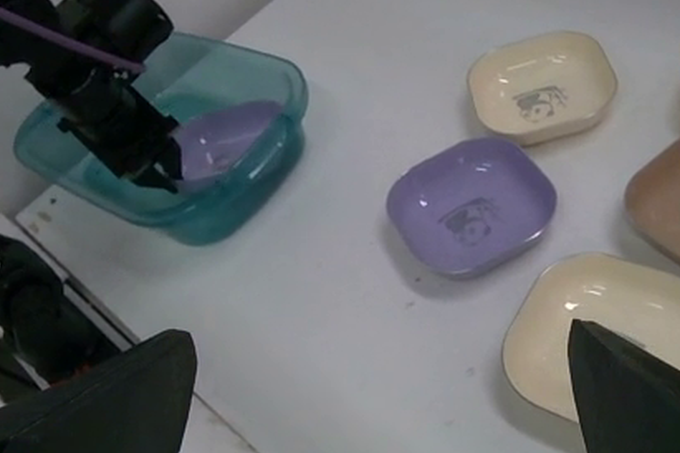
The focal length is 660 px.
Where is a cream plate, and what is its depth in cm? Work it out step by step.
Pixel: (545, 86)
Opposite edges: (475, 108), (611, 68)
Apparent size = sqrt((611 - 475)^2 + (108 - 68)^2) = 142 px
Actual size: about 14.6 cm
Distance from the camera = focal length * actual size / apparent size = 660 * 14.6 / 142 = 67.9 cm
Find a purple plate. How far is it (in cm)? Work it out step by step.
Pixel: (475, 202)
Opposite edges: (409, 246), (535, 165)
Apparent size = sqrt((535 - 409)^2 + (246 - 165)^2) = 150 px
Actual size: about 13.9 cm
Distance from the camera = focal length * actual size / apparent size = 660 * 13.9 / 150 = 61.2 cm
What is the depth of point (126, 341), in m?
0.66
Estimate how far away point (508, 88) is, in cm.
71.7
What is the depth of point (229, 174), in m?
0.66
